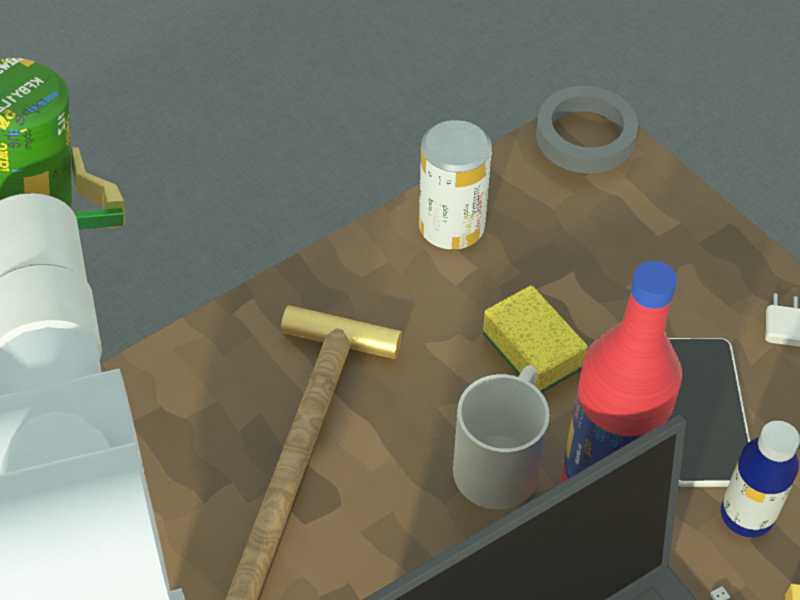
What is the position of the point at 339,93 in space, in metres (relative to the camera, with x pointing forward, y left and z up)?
(2.461, 0.107, 0.364)

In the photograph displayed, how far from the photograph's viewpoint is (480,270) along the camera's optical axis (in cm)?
137.0

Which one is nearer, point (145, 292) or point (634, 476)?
point (634, 476)

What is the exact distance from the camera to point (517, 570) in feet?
3.360

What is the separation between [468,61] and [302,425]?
4.616 feet

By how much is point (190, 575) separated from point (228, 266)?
3.597 feet

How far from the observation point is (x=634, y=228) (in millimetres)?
1404

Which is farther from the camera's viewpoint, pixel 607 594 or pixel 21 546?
pixel 607 594

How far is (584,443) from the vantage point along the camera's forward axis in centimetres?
111.9

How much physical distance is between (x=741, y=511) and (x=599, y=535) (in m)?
0.172

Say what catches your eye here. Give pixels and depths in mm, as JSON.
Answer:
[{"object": "phone", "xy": [709, 411], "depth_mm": 1264}]

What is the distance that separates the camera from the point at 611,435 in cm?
108.6

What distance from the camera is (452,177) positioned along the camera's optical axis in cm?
129.6

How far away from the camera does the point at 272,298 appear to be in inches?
53.03

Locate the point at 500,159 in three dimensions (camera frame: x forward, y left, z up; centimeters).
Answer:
(145.9, -10.5, 14.7)

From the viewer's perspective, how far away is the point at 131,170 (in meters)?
2.347

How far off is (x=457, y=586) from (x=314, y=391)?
0.313 metres

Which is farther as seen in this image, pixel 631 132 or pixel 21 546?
pixel 631 132
